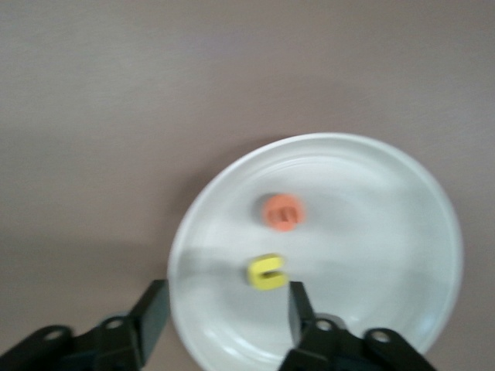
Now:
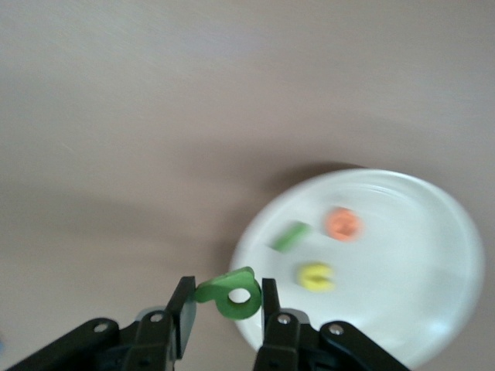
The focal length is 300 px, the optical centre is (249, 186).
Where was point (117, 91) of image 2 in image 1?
out of view
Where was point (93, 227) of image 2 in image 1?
out of view
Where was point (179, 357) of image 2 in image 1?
on the gripper
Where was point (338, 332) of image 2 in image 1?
on the gripper
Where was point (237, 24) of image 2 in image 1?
out of view
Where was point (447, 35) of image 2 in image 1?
out of view
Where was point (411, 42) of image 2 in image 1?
out of view
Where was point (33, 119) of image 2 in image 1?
out of view
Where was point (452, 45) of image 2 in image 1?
out of view
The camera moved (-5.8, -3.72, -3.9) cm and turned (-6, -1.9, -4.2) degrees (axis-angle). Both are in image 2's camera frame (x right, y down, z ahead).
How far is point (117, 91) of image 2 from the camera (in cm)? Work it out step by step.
In image 1: out of view, so can't triangulate
Estimated depth ≈ 22.0 cm
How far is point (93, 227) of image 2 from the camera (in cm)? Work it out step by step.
In image 1: out of view, so can't triangulate
Estimated depth ≈ 24.9 cm
